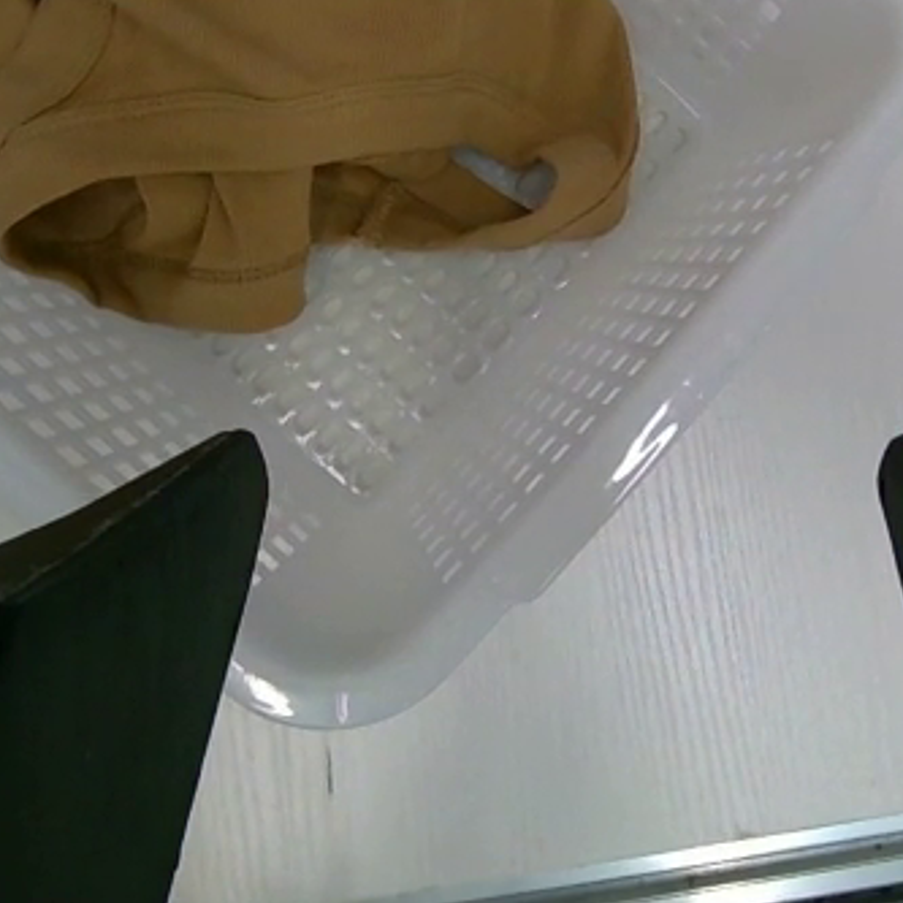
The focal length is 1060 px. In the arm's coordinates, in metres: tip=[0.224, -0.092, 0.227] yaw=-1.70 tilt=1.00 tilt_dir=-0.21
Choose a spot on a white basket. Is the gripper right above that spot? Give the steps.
White basket: at (456, 413)
Spot straight below the gripper: (519, 458)
Error right in the picture ≈ -0.017 m
Error up in the picture ≈ 0.014 m
Picture right, in the arm's axes = (cos(yaw), sin(yaw)) = (cos(-1.70), sin(-1.70)) = (-0.129, -0.992)
Picture up, in the arm's axes = (-sin(yaw), cos(yaw)) = (0.992, -0.129)
Move = error right * picture right + error up * picture up = -0.017 * (-0.129, -0.992) + 0.014 * (0.992, -0.129) = (0.016, 0.015) m
Target = tip + move = (0.224, -0.092) + (0.016, 0.015) = (0.240, -0.077) m
Length of the move = sqrt(0.016^2 + 0.015^2) = 0.022 m
Lined up (within 0.02 m)? 0.022 >= 0.02, so no
